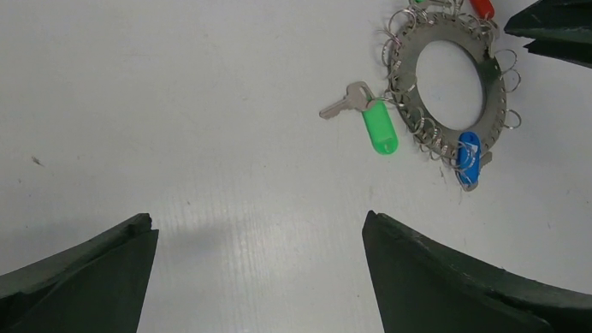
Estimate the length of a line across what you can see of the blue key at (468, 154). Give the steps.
True size ≈ 5.2 cm
Endpoints: (468, 131), (468, 190)
Size in pixels = 190 − 131 = 59 px
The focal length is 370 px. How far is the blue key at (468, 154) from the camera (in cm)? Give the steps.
Distance = focal length × true size ÷ size in pixels = 370 × 5.2 ÷ 59 = 32.6 cm
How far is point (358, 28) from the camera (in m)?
0.306
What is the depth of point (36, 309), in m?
0.070
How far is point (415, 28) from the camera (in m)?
0.328
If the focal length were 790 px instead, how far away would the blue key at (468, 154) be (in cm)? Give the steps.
Distance = focal length × true size ÷ size in pixels = 790 × 5.2 ÷ 59 = 69.6 cm
